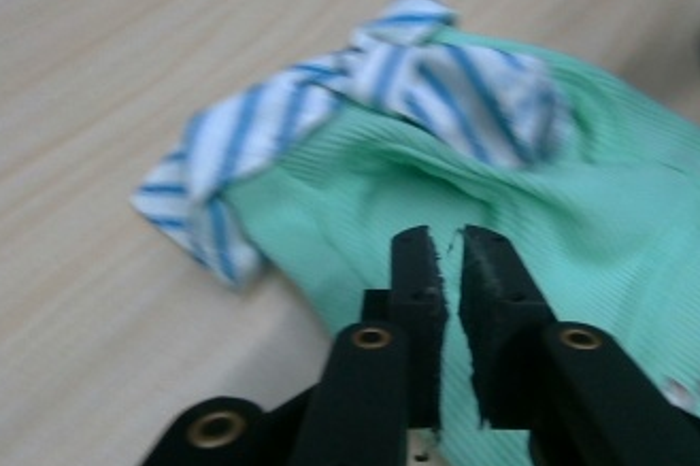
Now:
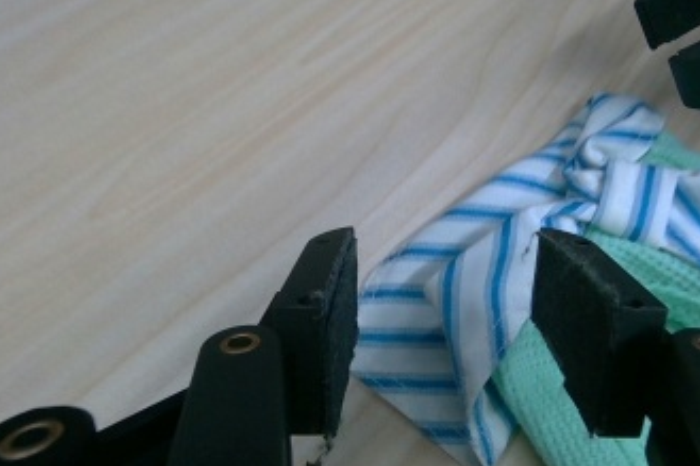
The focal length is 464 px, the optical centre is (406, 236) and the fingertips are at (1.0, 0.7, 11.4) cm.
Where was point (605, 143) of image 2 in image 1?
[380, 30]
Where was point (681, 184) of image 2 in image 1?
[419, 58]
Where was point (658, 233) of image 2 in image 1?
[394, 99]
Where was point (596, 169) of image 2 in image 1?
[364, 52]
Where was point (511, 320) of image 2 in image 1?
[244, 161]
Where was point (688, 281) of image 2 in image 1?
[423, 146]
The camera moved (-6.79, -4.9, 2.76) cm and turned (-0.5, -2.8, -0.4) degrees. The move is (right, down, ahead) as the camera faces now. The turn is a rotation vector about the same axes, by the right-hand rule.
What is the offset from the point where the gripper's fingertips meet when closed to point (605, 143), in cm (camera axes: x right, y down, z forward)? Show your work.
Same point in image 1: (380, 30)
Lens distortion: small
Corrected for the turn = (380, 30) rotated by (0.5, 2.8, 0.4) degrees = (404, 25)
Parallax in x = 404 - 605 = -201 px
Pixels from centre = 404 - 406 = -2 px
Depth = (focal length * move right - pixels from centre * move ahead) / parallax = (464 * (-6.79) - (-2) * 2.76) / (-201) = (-3150.56 - (-5.52)) / (-201) = -3145.04 / (-201) = 15.6 cm
Right of the camera = (x - centre x) * depth / focal length = (605 - 406) * 15.6 / 464 = 6.7 cm
Down from the camera = (y - centre y) * depth / focal length = (143 - 236) * 15.6 / 464 = -3.1 cm
From the fingertips = (right, down, depth) - fingertips = (6.7, -3.1, 15.6) - (1.0, 0.7, 11.4) = (5.7, -3.8, 4.2) cm
Between the fingers? no
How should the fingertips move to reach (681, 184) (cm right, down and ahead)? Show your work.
Same point in image 1: (419, 58)
Lens distortion: small
Corrected for the turn = (419, 58) rotated by (0.5, 2.8, 0.4) degrees = (443, 53)
Parallax in x = 443 - 681 = -238 px
Pixels from centre = 443 - 406 = 37 px
Depth = (focal length * move right - pixels from centre * move ahead) / parallax = (464 * (-6.79) - 37 * 2.76) / (-238) = (-3150.56 - 102.12) / (-238) = -3252.68 / (-238) = 13.7 cm
Right of the camera = (x - centre x) * depth / focal length = (681 - 406) * 13.7 / 464 = 8.1 cm
Down from the camera = (y - centre y) * depth / focal length = (184 - 236) * 13.7 / 464 = -1.5 cm
From the fingertips = (right, down, depth) - fingertips = (8.1, -1.5, 13.7) - (1.0, 0.7, 11.4) = (7.1, -2.2, 2.3) cm
Between the fingers? no
